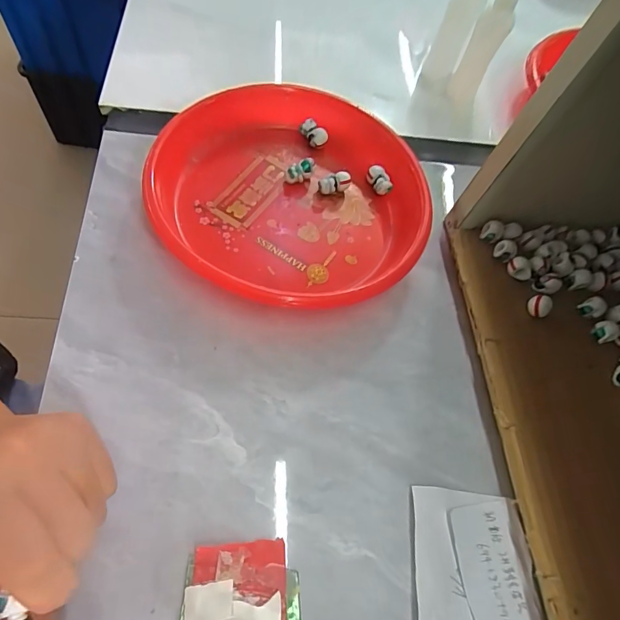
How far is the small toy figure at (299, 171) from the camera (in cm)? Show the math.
Edges: (284, 178), (314, 166)
True size ≈ 2.5 cm
Apparent size = √((314 − 284)² + (178 − 166)²) = 32 px
Focal length ≈ 400 px
Depth = focal length × true size ÷ apparent size = 400 × 2.5 ÷ 32 = 31.2 cm
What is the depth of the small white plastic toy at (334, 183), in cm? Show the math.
Edges: (317, 187), (351, 180)
True size ≈ 2.6 cm
Apparent size = √((351 − 317)² + (187 − 180)²) = 35 px
Depth = focal length × true size ÷ apparent size = 400 × 2.6 ÷ 35 = 29.7 cm
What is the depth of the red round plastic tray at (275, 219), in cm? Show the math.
Edges: (142, 195), (430, 195)
True size ≈ 20.5 cm
Apparent size = 430 − 142 = 288 px
Depth = focal length × true size ÷ apparent size = 400 × 20.5 ÷ 288 = 28.5 cm
